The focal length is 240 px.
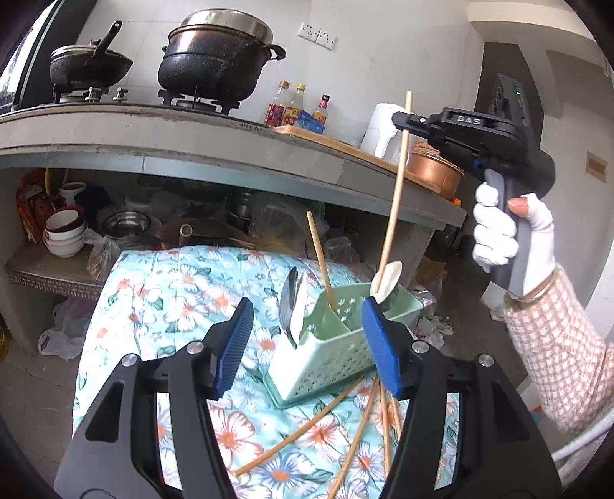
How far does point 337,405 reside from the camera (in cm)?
25.6

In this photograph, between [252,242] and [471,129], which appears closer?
[471,129]

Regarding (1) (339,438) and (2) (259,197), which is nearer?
(1) (339,438)

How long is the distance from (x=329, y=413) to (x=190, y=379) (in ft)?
0.83

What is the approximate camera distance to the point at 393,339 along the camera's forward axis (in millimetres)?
87

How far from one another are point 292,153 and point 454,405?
53.8 centimetres

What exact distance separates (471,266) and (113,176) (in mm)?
4641

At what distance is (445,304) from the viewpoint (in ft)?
5.95

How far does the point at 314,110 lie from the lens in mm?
903

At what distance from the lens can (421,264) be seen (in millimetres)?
1165

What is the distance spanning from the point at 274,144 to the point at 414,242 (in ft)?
1.93

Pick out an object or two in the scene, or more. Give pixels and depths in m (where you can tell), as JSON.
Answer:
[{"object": "concrete counter", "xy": [192, 142], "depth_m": 0.321}, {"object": "copper pot", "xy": [434, 173], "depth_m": 0.662}, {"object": "metal spoon", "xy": [289, 306], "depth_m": 0.205}, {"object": "green slotted utensil basket", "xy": [338, 346], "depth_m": 0.200}, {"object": "white appliance", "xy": [384, 131], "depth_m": 0.811}, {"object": "chopstick", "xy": [395, 204]}]

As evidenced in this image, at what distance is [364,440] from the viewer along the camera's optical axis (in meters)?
0.21

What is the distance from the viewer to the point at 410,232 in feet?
2.39

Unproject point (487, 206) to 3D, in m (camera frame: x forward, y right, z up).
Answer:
(0.172, 0.168, 0.036)

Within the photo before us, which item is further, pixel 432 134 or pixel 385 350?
pixel 432 134

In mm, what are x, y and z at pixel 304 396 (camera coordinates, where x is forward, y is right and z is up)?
(253, -5, -192)

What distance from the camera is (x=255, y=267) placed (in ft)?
1.47
